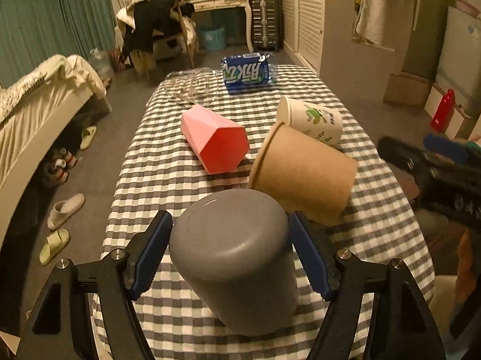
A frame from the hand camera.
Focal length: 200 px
### Compared to the grey cup seen at (234, 259), which way vertically is the pink faceted cup seen at (214, 143) in the image, down or up?
Up

### With the camera as the reference point, is the pink faceted cup seen at (214, 143) closer or farther than the grey cup seen at (234, 259)?
Farther

### Can you tell me if the pink faceted cup seen at (214, 143) is too wide for a gripper that opens to 3 cm? True or false?
True

